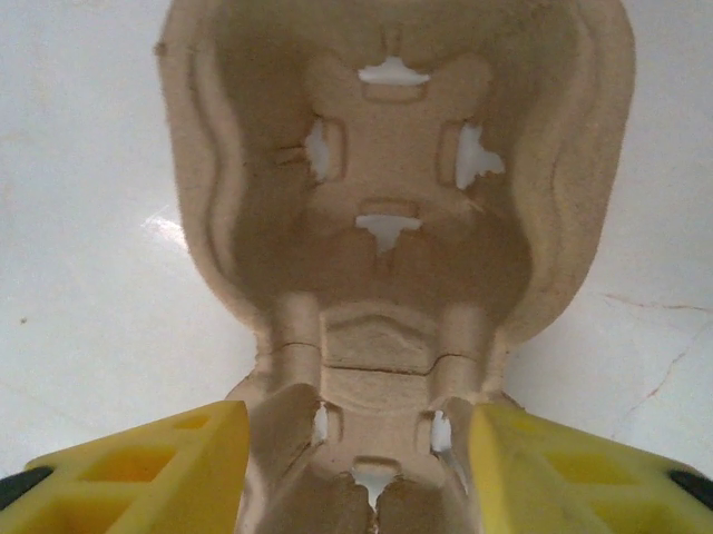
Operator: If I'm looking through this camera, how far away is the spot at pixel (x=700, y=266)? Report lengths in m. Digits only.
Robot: 0.144
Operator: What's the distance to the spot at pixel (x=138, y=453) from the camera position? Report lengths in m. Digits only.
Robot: 0.072
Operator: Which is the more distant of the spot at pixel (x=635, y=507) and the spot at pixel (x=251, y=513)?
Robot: spot at pixel (x=251, y=513)
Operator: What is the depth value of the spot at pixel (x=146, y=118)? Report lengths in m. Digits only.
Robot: 0.150
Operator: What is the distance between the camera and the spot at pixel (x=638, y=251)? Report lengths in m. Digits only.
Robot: 0.145
